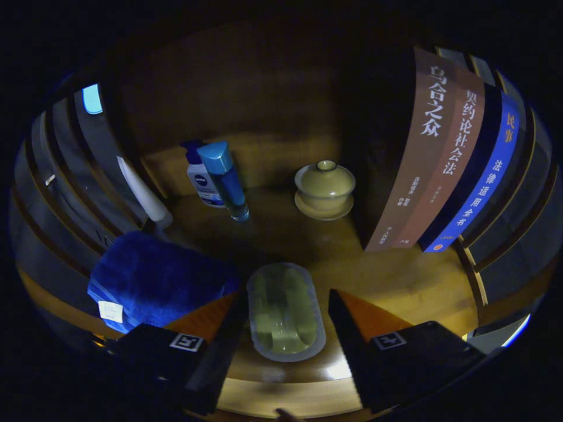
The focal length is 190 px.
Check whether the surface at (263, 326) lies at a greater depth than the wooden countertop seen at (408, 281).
No

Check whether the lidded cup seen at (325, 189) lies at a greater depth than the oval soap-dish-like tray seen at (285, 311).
Yes

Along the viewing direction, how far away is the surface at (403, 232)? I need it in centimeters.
Approx. 19.4 cm

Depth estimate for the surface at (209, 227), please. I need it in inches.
Approx. 11.5 in

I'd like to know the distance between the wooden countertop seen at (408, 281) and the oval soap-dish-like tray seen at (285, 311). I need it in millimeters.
Approx. 158 mm

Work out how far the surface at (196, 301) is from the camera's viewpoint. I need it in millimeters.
Approx. 152 mm

